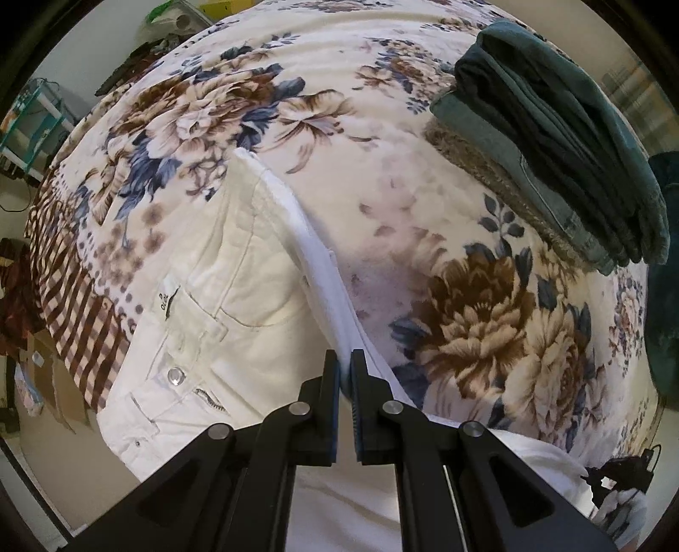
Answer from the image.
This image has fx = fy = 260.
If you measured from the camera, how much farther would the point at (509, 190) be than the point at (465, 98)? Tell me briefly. Around 54 millimetres, I think.
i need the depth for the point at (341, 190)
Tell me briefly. Roughly 252 millimetres.
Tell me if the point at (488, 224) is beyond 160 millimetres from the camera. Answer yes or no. yes
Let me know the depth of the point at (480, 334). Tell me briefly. Close to 239 millimetres.
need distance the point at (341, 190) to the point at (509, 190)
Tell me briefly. Around 198 millimetres.
